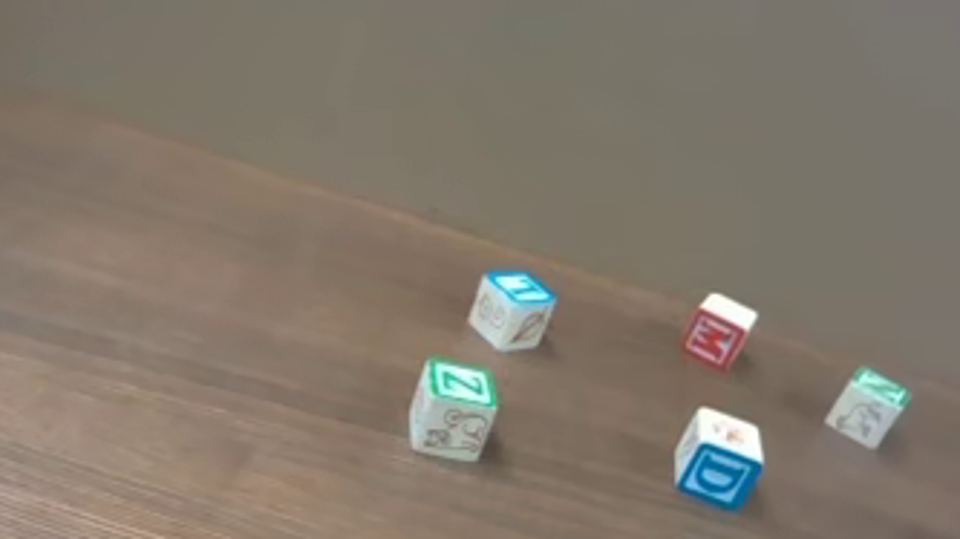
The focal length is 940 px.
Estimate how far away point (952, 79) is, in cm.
53.3
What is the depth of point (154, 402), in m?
0.385
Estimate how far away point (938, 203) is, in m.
0.568
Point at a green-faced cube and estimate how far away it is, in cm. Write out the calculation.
Location: (454, 404)
Edges: (441, 456), (464, 364)
Size in pixels = √((464 − 441)² + (456 − 364)²) = 95 px
True size ≈ 4.1 cm
Depth = focal length × true size ÷ size in pixels = 940 × 4.1 ÷ 95 = 40.6 cm
